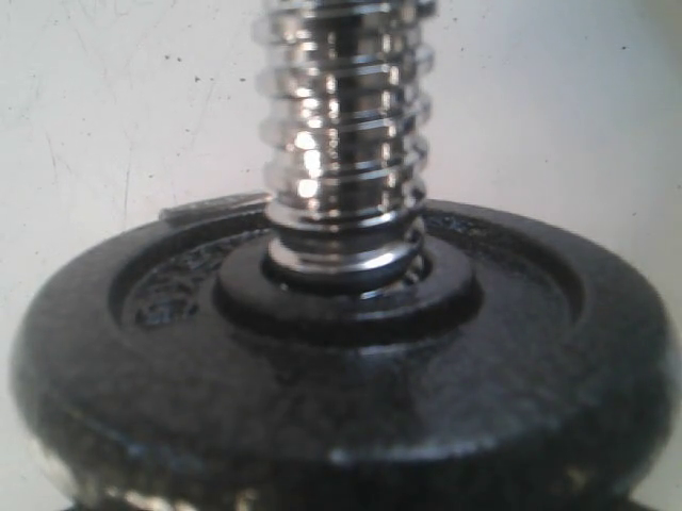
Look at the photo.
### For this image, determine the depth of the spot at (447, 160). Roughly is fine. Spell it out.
seven inches

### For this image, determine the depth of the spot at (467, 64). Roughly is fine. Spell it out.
seven inches

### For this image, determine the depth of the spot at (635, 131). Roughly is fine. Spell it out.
seven inches

